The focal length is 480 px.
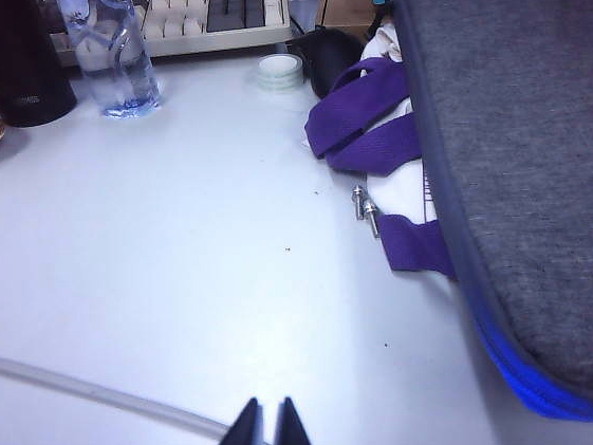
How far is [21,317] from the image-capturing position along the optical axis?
274mm

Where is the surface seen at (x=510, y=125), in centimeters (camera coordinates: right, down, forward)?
(11.3, -5.1, 25.0)

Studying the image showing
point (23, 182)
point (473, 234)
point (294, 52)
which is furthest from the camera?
point (294, 52)

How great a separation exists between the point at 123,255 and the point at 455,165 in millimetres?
203

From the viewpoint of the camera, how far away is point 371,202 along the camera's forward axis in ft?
1.017

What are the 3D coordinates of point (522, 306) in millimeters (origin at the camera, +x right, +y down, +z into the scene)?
(83, 31, 176)

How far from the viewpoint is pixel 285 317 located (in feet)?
0.843

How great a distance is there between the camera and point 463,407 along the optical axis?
0.214 metres

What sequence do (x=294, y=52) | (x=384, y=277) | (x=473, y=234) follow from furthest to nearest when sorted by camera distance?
(x=294, y=52)
(x=384, y=277)
(x=473, y=234)

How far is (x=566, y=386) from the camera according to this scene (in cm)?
15.4

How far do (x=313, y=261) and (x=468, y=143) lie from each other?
10.9 cm

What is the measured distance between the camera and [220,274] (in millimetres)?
284

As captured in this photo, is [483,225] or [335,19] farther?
[335,19]

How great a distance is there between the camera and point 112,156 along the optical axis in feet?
1.261

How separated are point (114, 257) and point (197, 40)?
26.1 cm

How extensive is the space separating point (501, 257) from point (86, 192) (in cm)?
28.6

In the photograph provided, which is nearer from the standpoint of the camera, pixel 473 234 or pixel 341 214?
pixel 473 234

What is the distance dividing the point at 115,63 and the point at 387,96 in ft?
0.734

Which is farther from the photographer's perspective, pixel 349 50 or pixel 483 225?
pixel 349 50

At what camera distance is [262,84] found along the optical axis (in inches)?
17.77

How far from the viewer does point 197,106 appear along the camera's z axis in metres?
0.435

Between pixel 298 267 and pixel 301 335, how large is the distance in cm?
4.6

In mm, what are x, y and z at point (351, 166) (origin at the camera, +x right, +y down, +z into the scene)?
(37, -38, 321)
